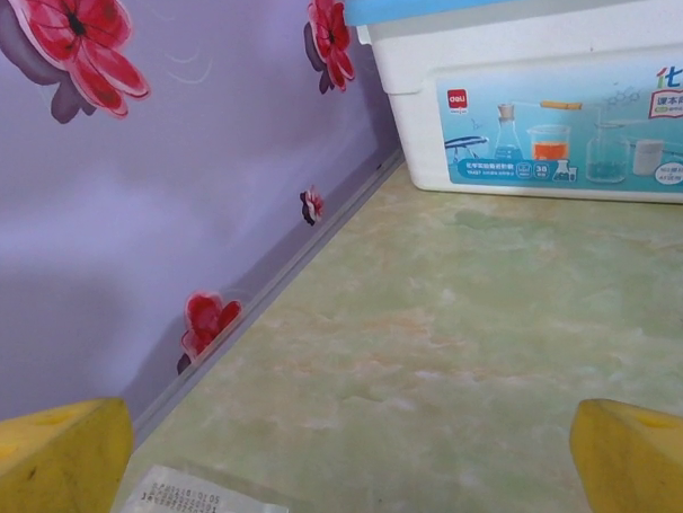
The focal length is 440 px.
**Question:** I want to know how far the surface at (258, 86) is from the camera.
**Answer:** about 16.3 inches

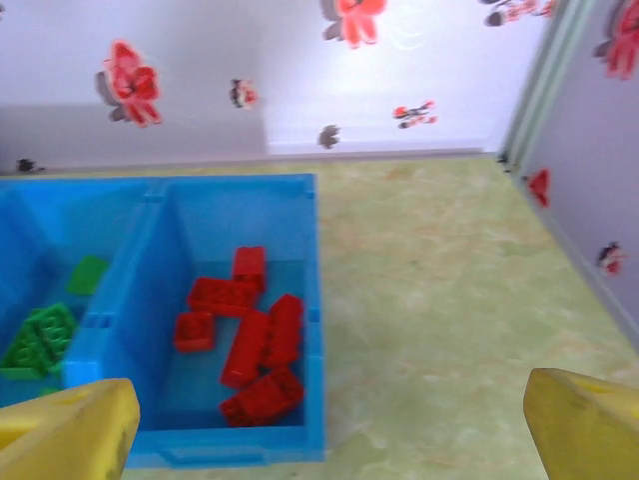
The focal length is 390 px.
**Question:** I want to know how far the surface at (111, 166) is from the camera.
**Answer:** about 24.7 inches

